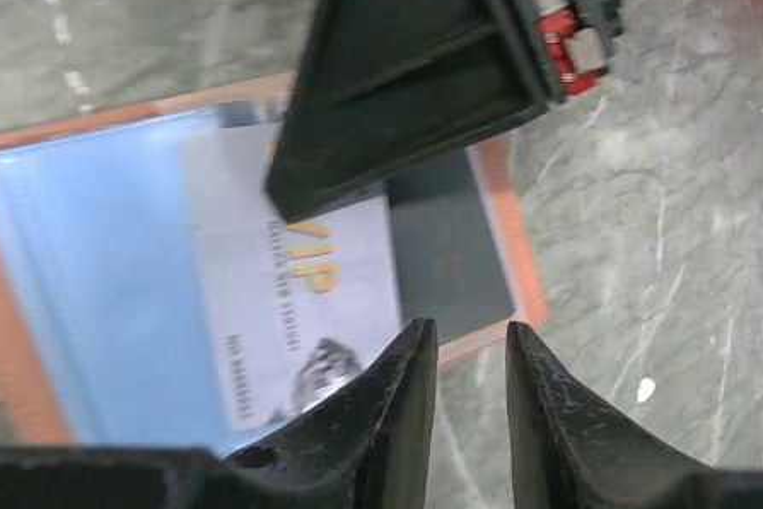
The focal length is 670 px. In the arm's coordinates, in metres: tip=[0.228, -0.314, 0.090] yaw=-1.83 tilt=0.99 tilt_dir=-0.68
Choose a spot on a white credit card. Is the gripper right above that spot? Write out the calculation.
White credit card: pixel (301, 294)
Where the gripper would land: (363, 314)
Error right in the picture ≈ -0.020 m
Error up in the picture ≈ 0.007 m
Picture right, in the arm's axes = (cos(yaw), sin(yaw)) = (cos(-1.83), sin(-1.83)) = (-0.256, -0.967)
Picture up, in the arm's axes = (-sin(yaw), cos(yaw)) = (0.967, -0.256)
Move = error right × picture right + error up × picture up = -0.020 × (-0.256, -0.967) + 0.007 × (0.967, -0.256) = (0.012, 0.018) m
Goal = tip + move = (0.228, -0.314) + (0.012, 0.018) = (0.240, -0.296) m
Distance to move = √(0.012² + 0.018²) = 0.022 m
Lined up (within 0.02 m)? 0.022 ≥ 0.02, so no
